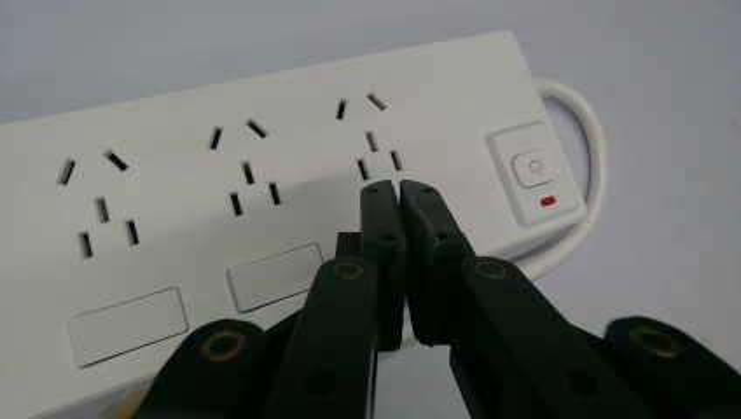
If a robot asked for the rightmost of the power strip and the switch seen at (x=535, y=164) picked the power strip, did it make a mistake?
yes
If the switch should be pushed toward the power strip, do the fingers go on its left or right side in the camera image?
right
